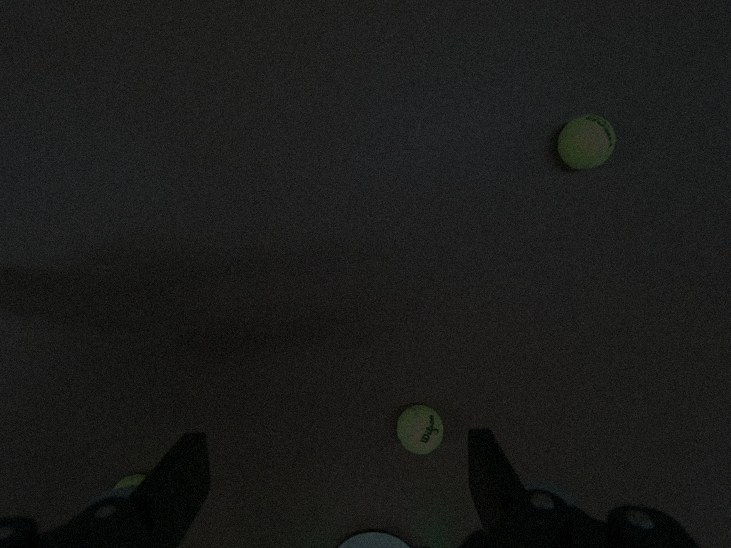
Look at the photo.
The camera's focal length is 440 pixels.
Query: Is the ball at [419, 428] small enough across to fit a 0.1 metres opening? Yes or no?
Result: Yes
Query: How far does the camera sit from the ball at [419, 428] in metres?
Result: 0.631 metres
